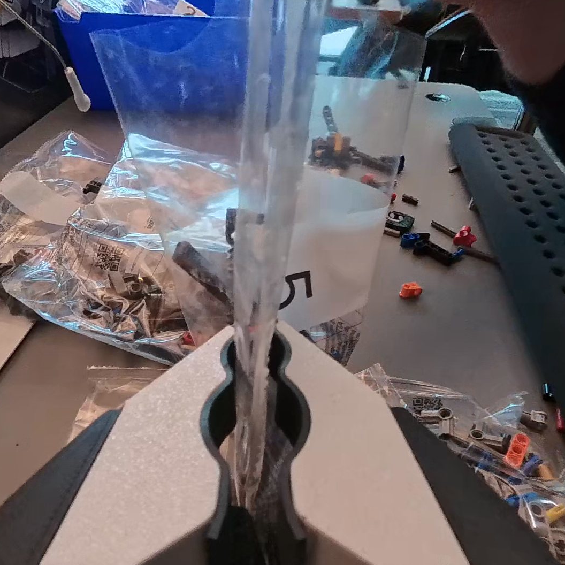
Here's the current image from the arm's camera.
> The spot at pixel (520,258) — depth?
around 340 mm
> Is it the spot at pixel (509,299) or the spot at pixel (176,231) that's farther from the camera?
the spot at pixel (509,299)
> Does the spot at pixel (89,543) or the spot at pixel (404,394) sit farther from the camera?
the spot at pixel (404,394)
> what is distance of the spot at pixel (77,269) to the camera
around 265 mm
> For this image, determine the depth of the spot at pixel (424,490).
around 71 mm
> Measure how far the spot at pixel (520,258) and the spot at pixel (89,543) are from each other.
around 353 mm
